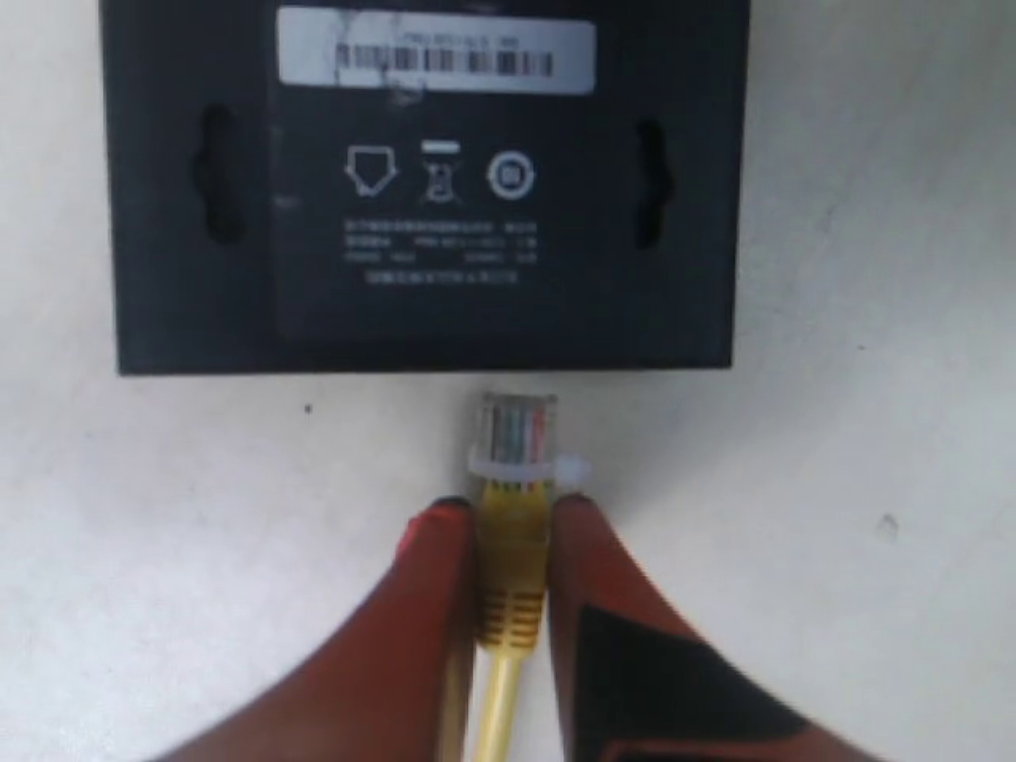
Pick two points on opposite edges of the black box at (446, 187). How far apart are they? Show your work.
True size ≈ 8.0 cm
Opposite edges: (111, 187), (738, 187)
Size in the image = 738 - 111 = 627 px
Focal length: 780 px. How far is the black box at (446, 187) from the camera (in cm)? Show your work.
Depth = focal length * true size / size in the image = 780 * 8.0 / 627 = 10.0 cm
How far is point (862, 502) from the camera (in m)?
0.14
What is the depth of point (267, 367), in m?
0.10
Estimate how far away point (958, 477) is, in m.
0.14
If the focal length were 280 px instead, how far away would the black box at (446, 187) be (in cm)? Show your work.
Depth = focal length * true size / size in the image = 280 * 8.0 / 627 = 3.6 cm
